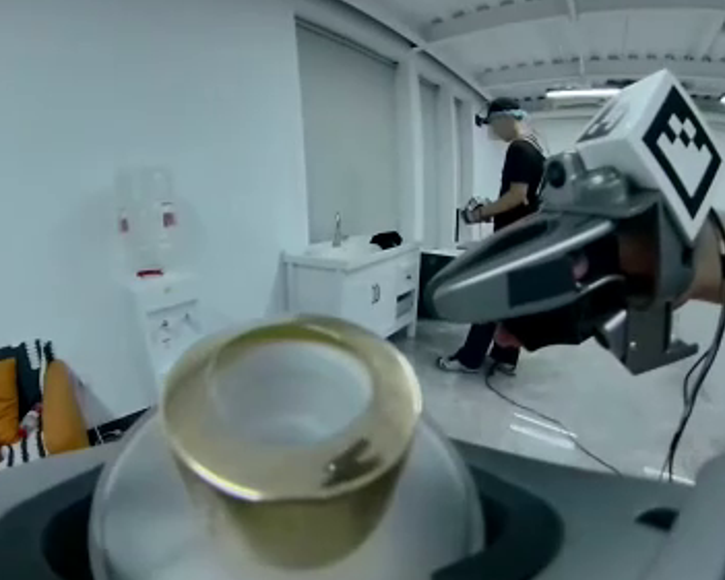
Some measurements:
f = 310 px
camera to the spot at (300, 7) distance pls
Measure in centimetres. About 181 cm from the camera.
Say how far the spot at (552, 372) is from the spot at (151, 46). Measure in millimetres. Approximately 3240 mm.
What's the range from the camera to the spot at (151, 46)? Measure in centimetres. Maybe 110 cm.
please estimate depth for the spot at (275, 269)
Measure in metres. 2.02 m, roughly.
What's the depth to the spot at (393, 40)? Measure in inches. Estimated at 107 in.
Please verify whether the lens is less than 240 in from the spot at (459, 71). Yep
